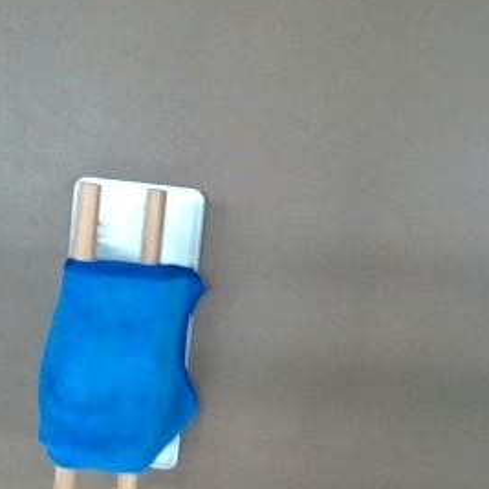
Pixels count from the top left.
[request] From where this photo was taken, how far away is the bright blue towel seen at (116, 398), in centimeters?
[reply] 49.3cm.
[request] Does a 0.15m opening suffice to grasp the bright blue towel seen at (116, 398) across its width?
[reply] Yep.
